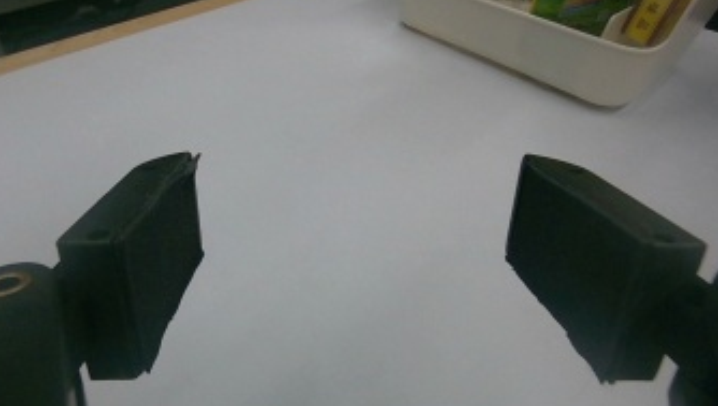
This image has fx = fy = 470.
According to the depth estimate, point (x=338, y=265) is 0.24 metres from the camera.
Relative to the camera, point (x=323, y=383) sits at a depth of 0.19 metres.
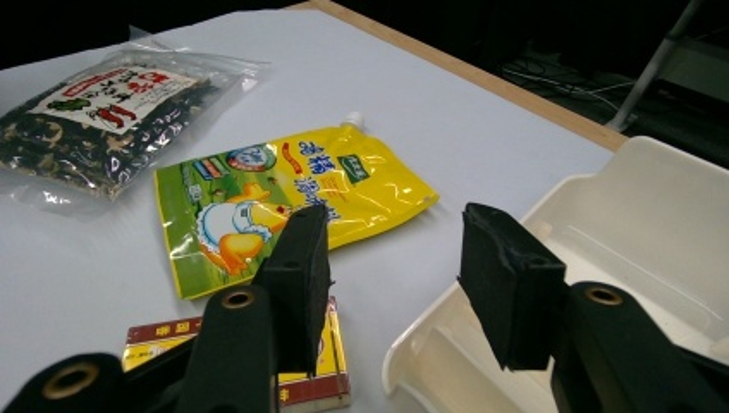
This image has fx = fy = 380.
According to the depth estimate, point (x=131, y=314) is 0.24 metres from the camera.
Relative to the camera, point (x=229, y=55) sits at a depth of 0.48 metres.
